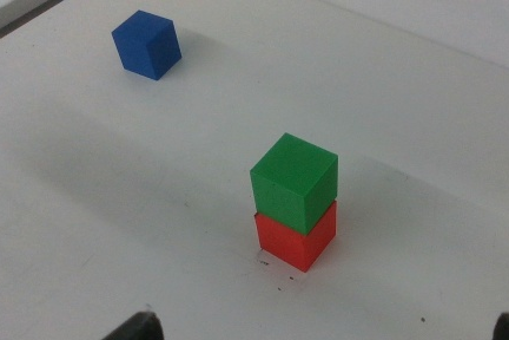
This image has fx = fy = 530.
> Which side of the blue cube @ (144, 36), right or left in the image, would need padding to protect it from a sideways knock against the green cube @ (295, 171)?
Right.
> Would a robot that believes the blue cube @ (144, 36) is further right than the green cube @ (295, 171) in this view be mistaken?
Yes.
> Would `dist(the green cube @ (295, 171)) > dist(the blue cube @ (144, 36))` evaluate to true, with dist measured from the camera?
No.
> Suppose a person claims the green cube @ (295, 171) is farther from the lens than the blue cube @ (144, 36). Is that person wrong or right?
Wrong.
